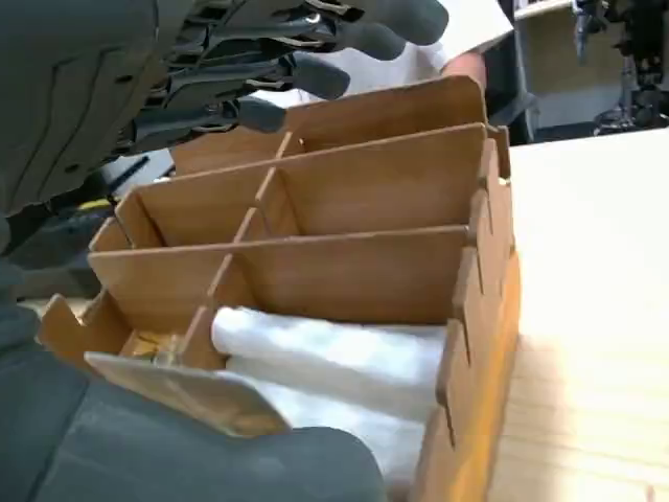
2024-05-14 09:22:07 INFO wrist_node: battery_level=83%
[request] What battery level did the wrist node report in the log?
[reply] The wrist node reported a battery level of 83%.
[request] Tell me the distance from the camera to the spot seen at <189, 388>. (Unit: metres)
[reply] 0.100 m
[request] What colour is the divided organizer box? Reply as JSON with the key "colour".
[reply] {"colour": "brown"}
[request] Find the depth of pixel <303, 312>. (Unit: metres)
[reply] 0.199 m
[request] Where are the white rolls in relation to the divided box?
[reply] The white rolls are inside the large front compartment of the box.
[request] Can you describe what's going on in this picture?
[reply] A dark robotic hand reaches over a brown box split into compartments, which sits by a pale wooden table. The nearest large compartment holds white rolled material, while several of the others look empty. Someone in white is partly visible behind the box, and more dark equipment stands in the background.
